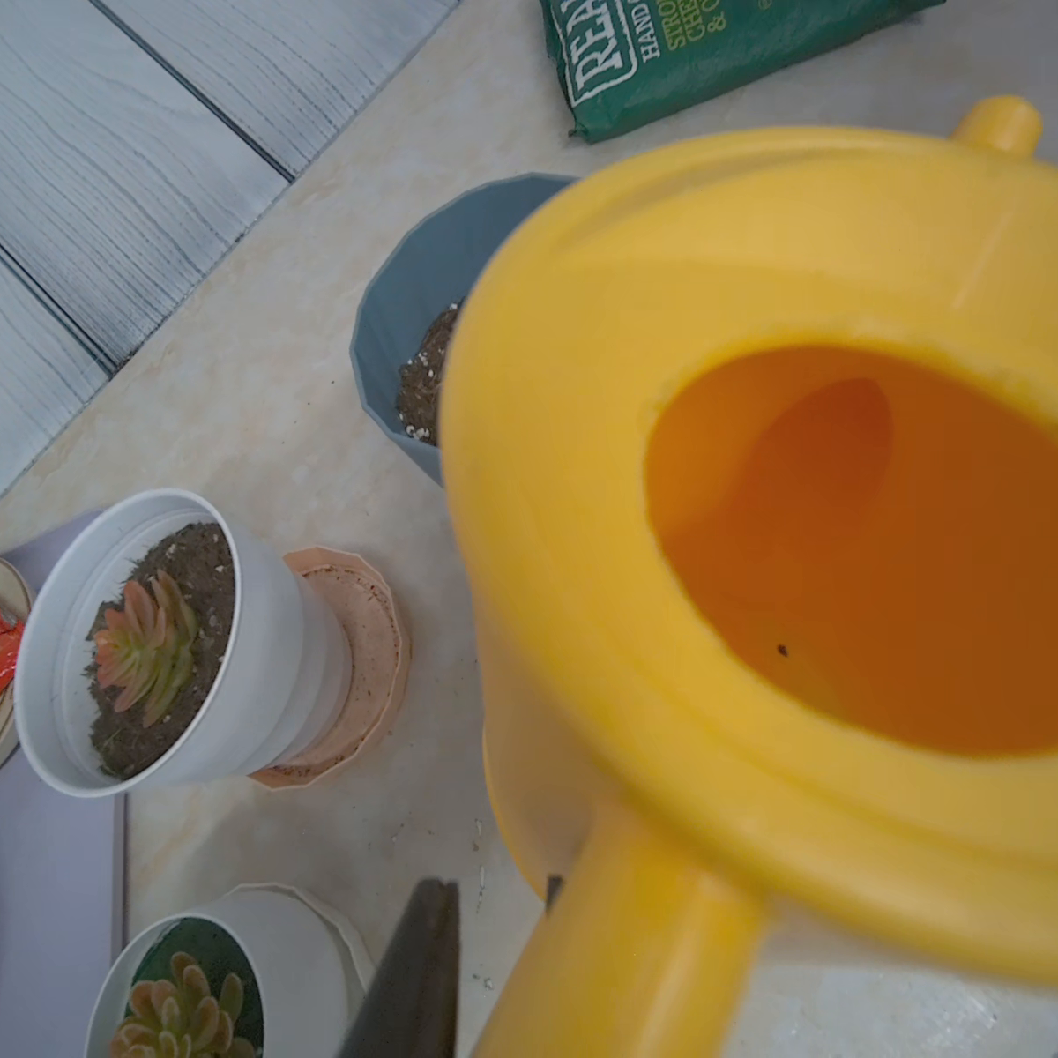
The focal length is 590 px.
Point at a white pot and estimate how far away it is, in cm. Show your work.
Pixel: (279, 692)
Opposite edges: (155, 490), (195, 782)
Apparent size = √((195 − 155)² + (782 − 490)²) = 295 px
Actual size ≈ 13.0 cm
Distance = focal length × actual size ÷ apparent size = 590 × 13.0 ÷ 295 = 26.0 cm
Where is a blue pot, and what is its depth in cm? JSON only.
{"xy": [426, 277], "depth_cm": 29.3}
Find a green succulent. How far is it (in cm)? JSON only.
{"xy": [179, 1023], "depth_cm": 23.3}
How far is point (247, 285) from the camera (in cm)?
50.4
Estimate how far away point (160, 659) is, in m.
0.270
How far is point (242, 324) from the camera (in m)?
0.489
